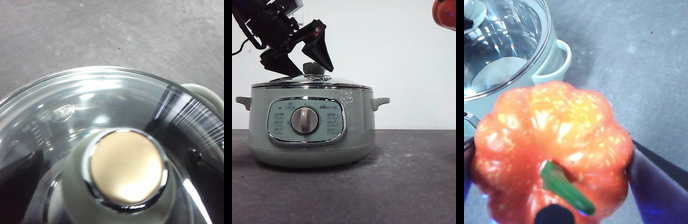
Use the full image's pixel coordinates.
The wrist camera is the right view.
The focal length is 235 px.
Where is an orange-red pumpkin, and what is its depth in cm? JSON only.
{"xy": [554, 146], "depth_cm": 9.4}
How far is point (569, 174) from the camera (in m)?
0.094
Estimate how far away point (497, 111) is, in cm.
10.1
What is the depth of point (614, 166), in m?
0.094
